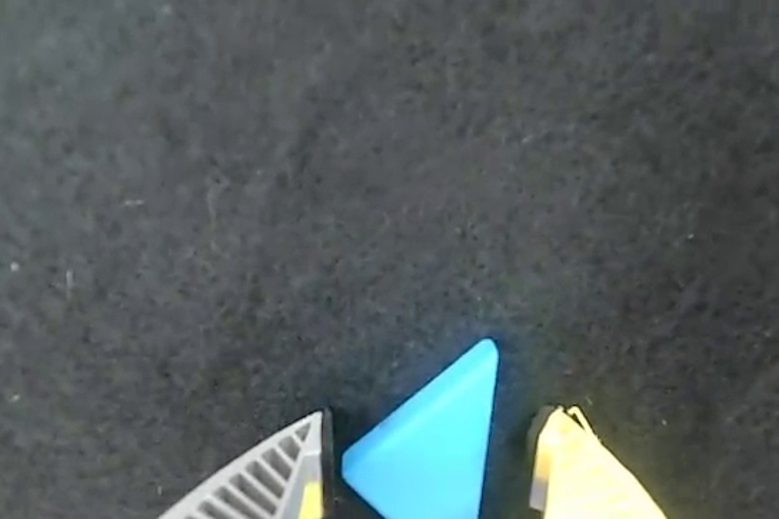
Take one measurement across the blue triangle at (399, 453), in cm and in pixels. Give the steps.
Actual span: about 2.5 cm
Opposite edges: (350, 447), (485, 465)
Span in pixels = sqrt((485 - 350)^2 + (465 - 447)^2) = 136 px
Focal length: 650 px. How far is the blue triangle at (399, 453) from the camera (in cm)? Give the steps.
Distance = focal length * actual span / span in pixels = 650 * 2.5 / 136 = 11.9 cm
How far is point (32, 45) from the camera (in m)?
0.095
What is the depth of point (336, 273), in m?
0.108
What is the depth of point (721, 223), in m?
0.105
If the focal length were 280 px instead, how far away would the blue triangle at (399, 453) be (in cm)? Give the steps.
Distance = focal length * actual span / span in pixels = 280 * 2.5 / 136 = 5.1 cm
